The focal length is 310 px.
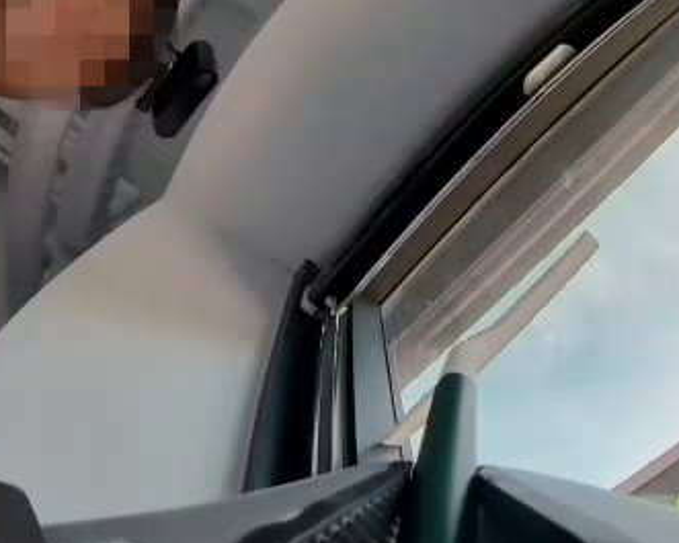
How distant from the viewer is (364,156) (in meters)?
0.47

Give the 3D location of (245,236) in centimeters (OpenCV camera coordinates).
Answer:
(-15.6, -5.8, 54.0)

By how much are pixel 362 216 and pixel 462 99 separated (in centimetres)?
23.6

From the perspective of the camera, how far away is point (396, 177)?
1.580 ft

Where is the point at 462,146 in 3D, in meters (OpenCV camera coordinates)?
(0.127, -0.142, 0.320)

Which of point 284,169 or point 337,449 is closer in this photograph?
point 337,449

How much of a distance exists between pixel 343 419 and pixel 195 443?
0.470ft

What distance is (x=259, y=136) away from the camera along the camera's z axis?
1.533ft

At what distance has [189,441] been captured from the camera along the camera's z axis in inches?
10.70

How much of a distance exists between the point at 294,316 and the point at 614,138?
1.529 ft

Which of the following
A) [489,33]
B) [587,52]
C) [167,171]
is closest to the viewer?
[587,52]

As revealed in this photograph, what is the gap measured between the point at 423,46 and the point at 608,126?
10.66 inches

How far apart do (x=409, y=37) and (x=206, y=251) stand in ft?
1.36

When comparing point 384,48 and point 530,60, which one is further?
point 384,48

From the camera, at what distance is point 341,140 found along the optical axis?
46.4 centimetres

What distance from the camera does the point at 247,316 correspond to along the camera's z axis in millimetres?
434

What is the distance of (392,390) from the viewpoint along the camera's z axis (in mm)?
330

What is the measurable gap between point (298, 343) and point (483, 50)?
475mm

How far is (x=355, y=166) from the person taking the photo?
0.48 m

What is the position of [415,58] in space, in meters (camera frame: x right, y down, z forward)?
(0.087, -0.303, 0.401)

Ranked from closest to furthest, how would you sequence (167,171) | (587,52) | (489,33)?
(587,52) → (489,33) → (167,171)

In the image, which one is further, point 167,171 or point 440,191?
point 167,171

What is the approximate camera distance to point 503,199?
0.37 metres
